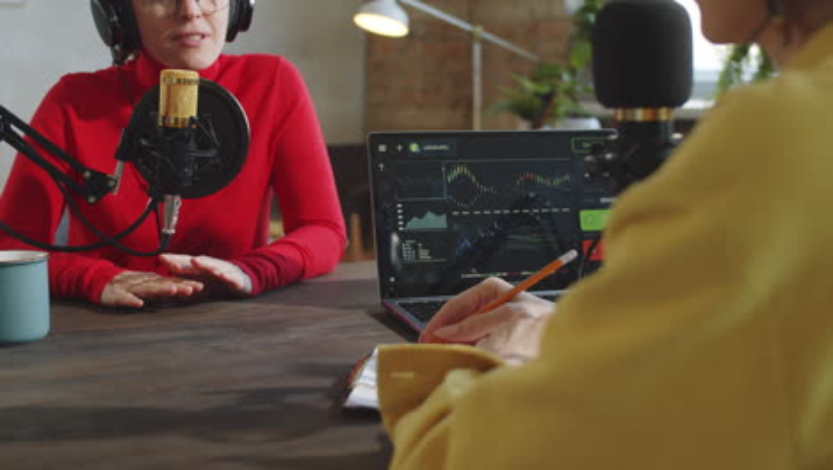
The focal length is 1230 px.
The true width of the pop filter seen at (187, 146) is 0.15m.
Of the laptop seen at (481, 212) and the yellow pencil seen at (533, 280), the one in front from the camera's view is the yellow pencil.
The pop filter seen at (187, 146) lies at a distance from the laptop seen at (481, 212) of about 0.38m.
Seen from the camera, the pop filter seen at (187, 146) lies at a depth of 1.35m.
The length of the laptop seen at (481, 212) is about 0.30m.
